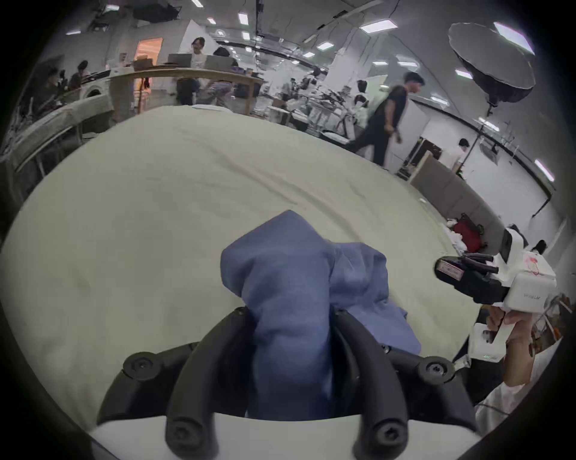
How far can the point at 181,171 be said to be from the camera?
265 mm

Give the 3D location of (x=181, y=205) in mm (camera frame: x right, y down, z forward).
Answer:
(-153, -36, 212)

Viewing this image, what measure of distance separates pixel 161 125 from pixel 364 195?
2.353 feet

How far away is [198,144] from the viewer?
14.37 inches

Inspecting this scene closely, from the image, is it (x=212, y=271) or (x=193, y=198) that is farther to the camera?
(x=193, y=198)

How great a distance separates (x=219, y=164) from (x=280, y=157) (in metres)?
0.199

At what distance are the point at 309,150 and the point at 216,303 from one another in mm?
639

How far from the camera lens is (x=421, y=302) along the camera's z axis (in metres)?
0.240

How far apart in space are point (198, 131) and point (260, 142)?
0.686 ft

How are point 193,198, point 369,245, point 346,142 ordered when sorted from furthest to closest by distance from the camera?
point 346,142 → point 369,245 → point 193,198

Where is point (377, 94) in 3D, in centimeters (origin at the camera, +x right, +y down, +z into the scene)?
(194.6, -300.4, 262.3)

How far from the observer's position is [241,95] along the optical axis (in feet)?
6.057

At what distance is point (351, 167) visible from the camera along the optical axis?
2.260ft

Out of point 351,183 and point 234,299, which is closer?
point 234,299

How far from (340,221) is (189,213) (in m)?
0.266

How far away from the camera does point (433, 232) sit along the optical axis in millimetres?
583

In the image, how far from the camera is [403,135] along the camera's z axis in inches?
101.35

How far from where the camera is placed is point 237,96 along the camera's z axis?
1.824 m

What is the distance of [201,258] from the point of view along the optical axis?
0.561ft

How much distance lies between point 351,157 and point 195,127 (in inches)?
30.90

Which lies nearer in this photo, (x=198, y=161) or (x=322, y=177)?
(x=198, y=161)

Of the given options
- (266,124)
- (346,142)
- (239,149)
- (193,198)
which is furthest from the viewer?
(346,142)

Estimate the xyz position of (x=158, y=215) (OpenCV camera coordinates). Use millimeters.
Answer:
(-173, -20, 184)
